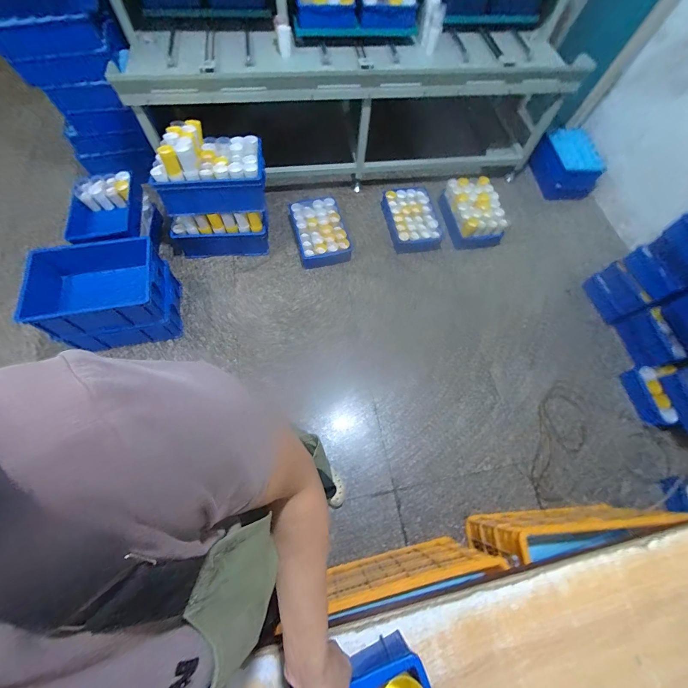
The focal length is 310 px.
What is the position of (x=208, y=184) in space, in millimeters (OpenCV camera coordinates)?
(-571, -672, 1289)

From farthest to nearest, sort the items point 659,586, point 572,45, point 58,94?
point 572,45, point 58,94, point 659,586

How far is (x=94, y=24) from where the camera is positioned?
1189 millimetres

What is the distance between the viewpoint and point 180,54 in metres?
1.458

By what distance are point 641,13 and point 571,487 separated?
213.6cm

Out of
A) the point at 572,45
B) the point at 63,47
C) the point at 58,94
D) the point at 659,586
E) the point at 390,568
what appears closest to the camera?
the point at 659,586

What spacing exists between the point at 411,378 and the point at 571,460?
0.728 m

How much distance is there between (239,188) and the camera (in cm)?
132.8

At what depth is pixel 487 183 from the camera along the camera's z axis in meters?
1.656

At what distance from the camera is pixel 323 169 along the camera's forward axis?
1.753 meters

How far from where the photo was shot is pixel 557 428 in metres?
1.341

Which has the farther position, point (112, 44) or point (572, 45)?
point (572, 45)

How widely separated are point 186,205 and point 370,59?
1.061 meters

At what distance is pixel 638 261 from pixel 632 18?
115.1 cm

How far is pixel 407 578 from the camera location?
34.18 inches

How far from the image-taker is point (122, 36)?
1.328m

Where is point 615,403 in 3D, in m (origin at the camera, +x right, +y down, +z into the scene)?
(1.217, 0.268, 1.371)

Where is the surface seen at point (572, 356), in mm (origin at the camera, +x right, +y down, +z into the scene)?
(1115, 62, 1491)

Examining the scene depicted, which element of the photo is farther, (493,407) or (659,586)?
(493,407)

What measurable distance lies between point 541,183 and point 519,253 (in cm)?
50.1

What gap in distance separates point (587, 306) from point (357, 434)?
1327 mm

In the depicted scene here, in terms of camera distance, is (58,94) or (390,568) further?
(58,94)

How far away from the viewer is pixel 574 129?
5.710 feet
